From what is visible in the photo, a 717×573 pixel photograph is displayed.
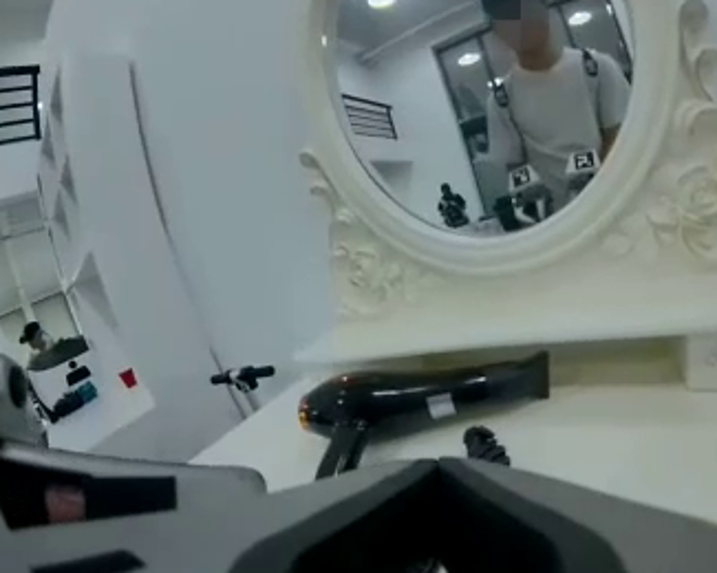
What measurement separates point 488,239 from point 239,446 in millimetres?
504

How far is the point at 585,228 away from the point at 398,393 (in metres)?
0.295

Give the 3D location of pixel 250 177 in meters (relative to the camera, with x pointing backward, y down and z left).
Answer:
(-0.739, -0.241, 0.247)

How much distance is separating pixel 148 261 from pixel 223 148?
0.501 m

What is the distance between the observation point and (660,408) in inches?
8.92

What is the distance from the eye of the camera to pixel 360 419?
0.360 metres

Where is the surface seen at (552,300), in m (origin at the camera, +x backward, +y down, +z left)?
(-0.382, 0.019, -0.250)

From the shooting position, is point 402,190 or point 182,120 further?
point 182,120

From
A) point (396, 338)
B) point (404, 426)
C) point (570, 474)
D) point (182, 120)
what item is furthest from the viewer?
point (182, 120)

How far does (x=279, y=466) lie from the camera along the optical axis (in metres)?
0.421

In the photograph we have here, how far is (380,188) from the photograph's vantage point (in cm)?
53.0

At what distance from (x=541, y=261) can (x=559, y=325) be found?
0.101m

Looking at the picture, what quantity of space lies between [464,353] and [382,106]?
1.322ft

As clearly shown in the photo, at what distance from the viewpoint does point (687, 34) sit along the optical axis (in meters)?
0.191

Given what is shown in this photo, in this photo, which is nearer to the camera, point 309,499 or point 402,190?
point 309,499

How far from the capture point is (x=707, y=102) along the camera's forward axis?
0.205m

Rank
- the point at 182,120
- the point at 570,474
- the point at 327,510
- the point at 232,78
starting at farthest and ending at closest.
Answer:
the point at 182,120 → the point at 232,78 → the point at 570,474 → the point at 327,510

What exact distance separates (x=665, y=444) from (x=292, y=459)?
432 millimetres

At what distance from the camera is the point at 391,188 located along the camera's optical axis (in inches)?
20.96

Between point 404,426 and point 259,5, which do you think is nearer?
point 404,426

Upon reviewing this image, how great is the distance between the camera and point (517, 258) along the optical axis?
15.50 inches

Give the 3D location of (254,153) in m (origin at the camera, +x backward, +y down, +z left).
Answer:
(-0.707, -0.285, 0.231)

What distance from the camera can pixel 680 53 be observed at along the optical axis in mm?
205
